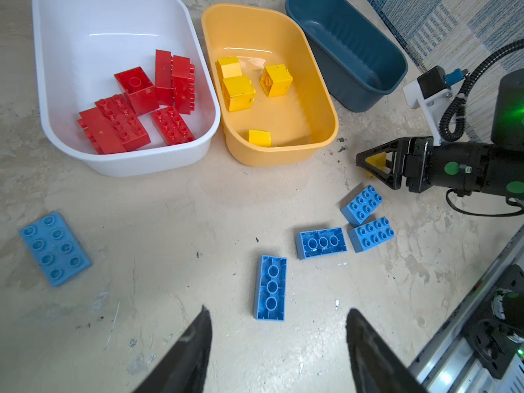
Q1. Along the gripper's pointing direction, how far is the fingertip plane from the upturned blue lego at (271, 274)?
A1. Roughly 13.5 cm ahead of the tips.

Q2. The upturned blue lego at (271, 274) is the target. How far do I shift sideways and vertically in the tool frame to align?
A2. You'd move 0.6 cm left and 11.5 cm down.

